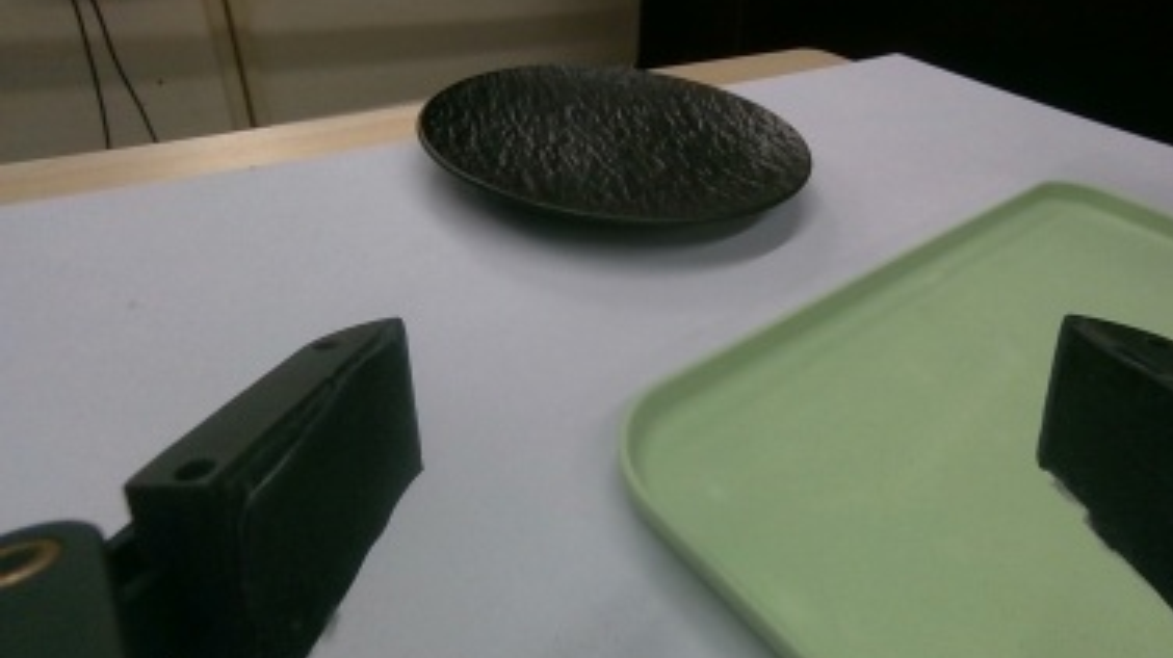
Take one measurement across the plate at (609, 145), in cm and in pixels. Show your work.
Actual size ≈ 20.3 cm
Edge pixels: (418, 133), (810, 157)
Size in pixels = √((810 − 418)² + (157 − 133)²) = 393 px
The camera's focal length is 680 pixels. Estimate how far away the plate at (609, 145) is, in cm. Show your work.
Depth = focal length × actual size ÷ size in pixels = 680 × 20.3 ÷ 393 = 35.1 cm
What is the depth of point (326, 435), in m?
0.07
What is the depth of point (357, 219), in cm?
29.9
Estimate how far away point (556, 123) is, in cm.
39.4
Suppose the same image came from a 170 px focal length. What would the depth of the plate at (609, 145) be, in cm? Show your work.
Depth = focal length × actual size ÷ size in pixels = 170 × 20.3 ÷ 393 = 8.8 cm
